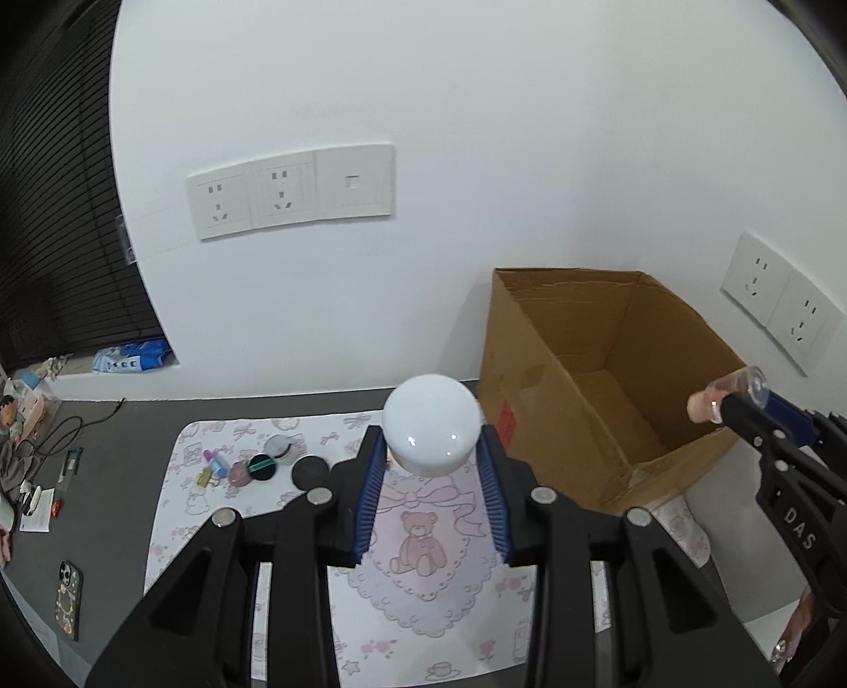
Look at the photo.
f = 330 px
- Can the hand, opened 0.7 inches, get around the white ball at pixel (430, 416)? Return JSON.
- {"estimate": false}
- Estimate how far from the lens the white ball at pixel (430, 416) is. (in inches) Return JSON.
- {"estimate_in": 4}
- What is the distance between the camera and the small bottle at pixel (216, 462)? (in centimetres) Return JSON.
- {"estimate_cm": 38}
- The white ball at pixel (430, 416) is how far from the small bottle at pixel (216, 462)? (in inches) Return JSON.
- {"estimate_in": 17}
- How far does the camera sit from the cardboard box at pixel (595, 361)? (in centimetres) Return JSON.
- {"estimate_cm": 55}
